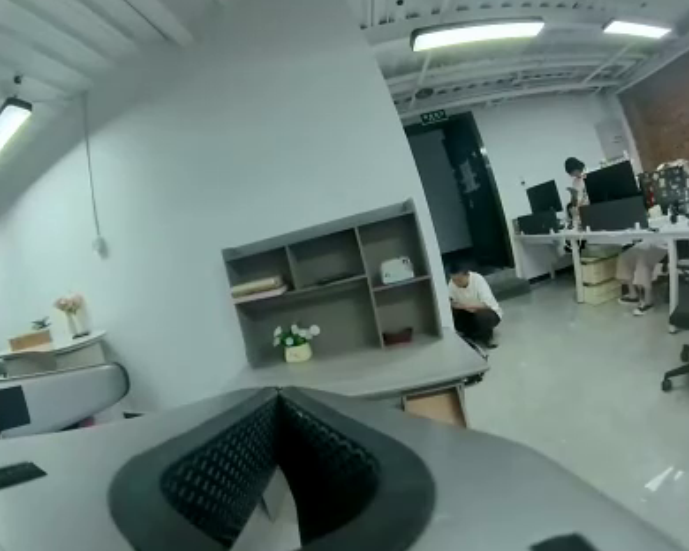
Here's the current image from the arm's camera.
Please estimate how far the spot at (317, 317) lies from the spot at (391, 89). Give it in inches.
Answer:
About 100.9 in.
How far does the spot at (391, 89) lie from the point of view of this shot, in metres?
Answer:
About 2.454 m.
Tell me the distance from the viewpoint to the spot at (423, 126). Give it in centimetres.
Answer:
About 361.1 cm.
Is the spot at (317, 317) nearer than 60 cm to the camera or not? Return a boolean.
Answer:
False
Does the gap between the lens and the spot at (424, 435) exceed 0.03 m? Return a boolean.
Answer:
True
